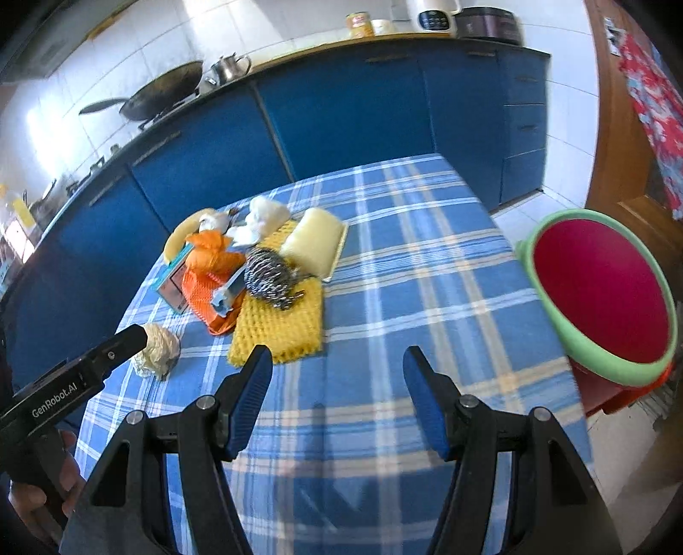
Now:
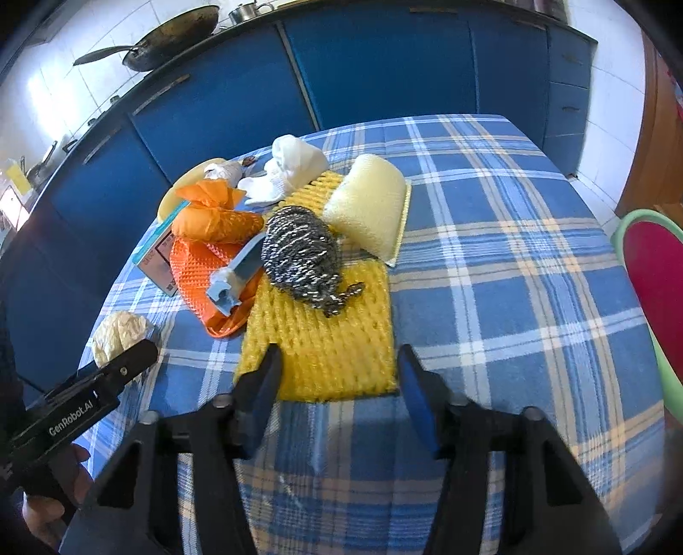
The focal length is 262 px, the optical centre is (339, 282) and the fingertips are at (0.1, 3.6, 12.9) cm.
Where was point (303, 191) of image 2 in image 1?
[272, 236]
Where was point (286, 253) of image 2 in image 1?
[258, 275]
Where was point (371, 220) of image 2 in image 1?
[312, 253]
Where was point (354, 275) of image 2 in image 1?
[300, 286]
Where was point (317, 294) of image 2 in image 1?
[275, 296]
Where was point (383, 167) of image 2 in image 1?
[323, 217]
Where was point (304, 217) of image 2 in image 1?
[268, 254]
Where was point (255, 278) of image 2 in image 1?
[242, 294]
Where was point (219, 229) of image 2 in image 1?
[217, 263]
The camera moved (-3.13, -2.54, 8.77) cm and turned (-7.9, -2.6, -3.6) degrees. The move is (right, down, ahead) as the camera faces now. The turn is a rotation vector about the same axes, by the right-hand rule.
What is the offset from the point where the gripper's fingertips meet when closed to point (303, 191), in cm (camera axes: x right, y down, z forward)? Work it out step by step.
In image 1: (272, 236)
Lens distortion: too large to triangulate
Depth ≈ 20.3 cm
Right of the camera ≈ -2.9 cm
Down from the camera ≈ -7.4 cm
From the fingertips = (right, down, depth) - fingertips = (-2.9, -7.4, 20.3) - (0.1, 3.6, 12.9) = (-3.0, -11.0, 7.4) cm
If I closed now, would that point be between the fingertips? no
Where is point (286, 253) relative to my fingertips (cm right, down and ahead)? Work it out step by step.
In image 1: (258, 275)
Lens distortion: small
Corrected for the turn = (258, 275) rotated by (7.9, 2.6, 3.6) degrees = (272, 234)
Shift in y = 234 - 253 = -19 px
Pixels from centre = 234 - 282 = -48 px
Depth = (focal length * move down - pixels from centre * move ahead) / shift = (262 * (-2.54) - (-48) * 8.77) / (-19) = (-665.48 - (-420.96)) / (-19) = -244.52 / (-19) = 12.9 cm
Right of the camera = (x - centre x) * depth / focal length = (286 - 339) * 12.9 / 262 = -2.6 cm
Down from the camera = (y - centre y) * depth / focal length = (253 - 282) * 12.9 / 262 = -1.4 cm
From the fingertips = (right, down, depth) - fingertips = (-2.6, -1.4, 12.9) - (0.1, 3.6, 12.9) = (-2.7, -5.0, 0.0) cm
If I closed now, would that point be between the fingertips? no
